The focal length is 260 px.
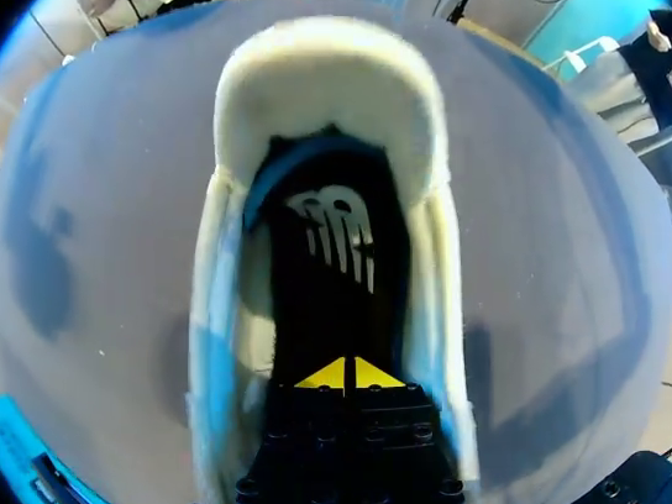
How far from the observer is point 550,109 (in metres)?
0.18

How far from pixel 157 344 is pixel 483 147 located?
27.6 cm

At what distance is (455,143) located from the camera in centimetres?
16.6

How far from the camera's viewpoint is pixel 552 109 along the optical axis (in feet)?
0.61

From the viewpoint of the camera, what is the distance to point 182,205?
151 millimetres

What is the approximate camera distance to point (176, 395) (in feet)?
0.44

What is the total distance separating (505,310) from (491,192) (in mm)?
86

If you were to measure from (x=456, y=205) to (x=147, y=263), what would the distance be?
0.21m

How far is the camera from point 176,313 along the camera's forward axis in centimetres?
14.2

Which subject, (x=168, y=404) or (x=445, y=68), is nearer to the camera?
(x=168, y=404)

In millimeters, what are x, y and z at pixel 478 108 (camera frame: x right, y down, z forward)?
(119, -124, 173)

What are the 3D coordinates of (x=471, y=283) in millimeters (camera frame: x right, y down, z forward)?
(88, 20, 153)

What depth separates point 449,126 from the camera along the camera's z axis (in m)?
0.17

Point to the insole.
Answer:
(327, 227)

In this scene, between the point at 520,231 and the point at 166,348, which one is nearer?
the point at 166,348

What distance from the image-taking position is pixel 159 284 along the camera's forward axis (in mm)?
143

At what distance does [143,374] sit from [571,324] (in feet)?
1.13
